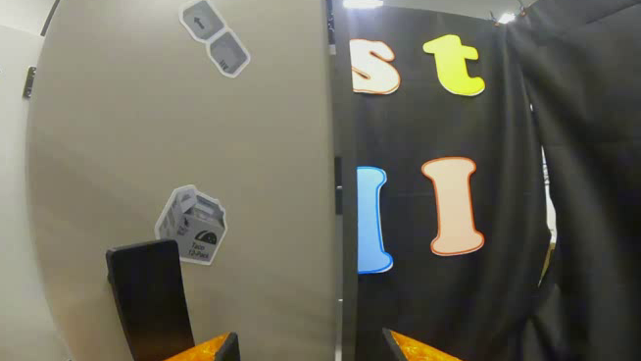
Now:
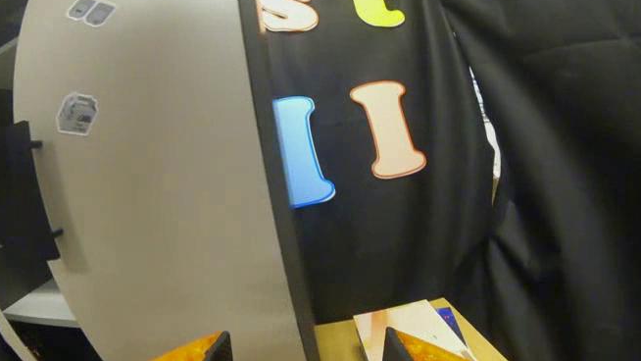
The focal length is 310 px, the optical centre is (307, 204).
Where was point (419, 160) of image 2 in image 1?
[478, 240]
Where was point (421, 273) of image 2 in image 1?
[458, 343]
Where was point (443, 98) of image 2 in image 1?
[511, 176]
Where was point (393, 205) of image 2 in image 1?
[445, 280]
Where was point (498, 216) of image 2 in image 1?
[541, 298]
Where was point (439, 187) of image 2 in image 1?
[491, 266]
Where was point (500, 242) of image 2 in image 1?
[537, 322]
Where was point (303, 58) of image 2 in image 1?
[381, 124]
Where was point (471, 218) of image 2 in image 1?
[516, 297]
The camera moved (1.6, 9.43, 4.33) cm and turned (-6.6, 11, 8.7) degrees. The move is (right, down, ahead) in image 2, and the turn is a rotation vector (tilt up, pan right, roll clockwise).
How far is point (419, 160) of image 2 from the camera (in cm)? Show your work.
In image 1: (478, 240)
Lens distortion: too large to triangulate
Estimated depth: about 84.9 cm
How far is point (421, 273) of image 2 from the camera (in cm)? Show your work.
In image 1: (458, 343)
Lens distortion: too large to triangulate
Estimated depth: about 87.0 cm
